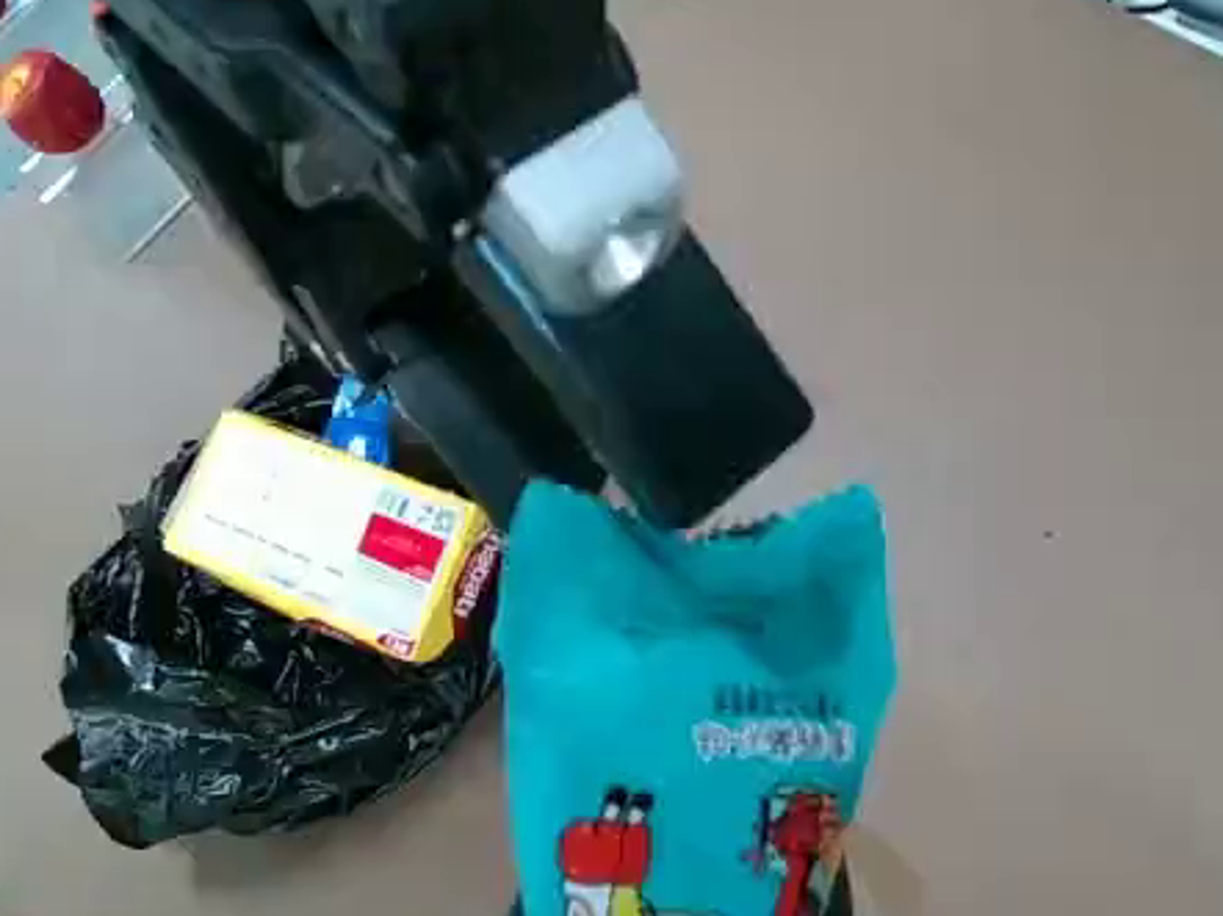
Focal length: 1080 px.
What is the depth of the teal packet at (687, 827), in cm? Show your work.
True size ≈ 3.4 cm
Opposite edges: (511, 826), (840, 829)
Apparent size = sqrt((840 - 511)^2 + (829 - 826)^2) = 329 px
Distance = focal length * true size / apparent size = 1080 * 3.4 / 329 = 11.2 cm
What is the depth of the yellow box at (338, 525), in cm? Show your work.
True size ≈ 9.6 cm
Opposite edges: (302, 618), (363, 461)
Apparent size = sqrt((363 - 302)^2 + (618 - 461)^2) = 168 px
Distance = focal length * true size / apparent size = 1080 * 9.6 / 168 = 61.7 cm
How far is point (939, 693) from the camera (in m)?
0.555
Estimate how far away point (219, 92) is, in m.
0.172
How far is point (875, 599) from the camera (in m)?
0.125
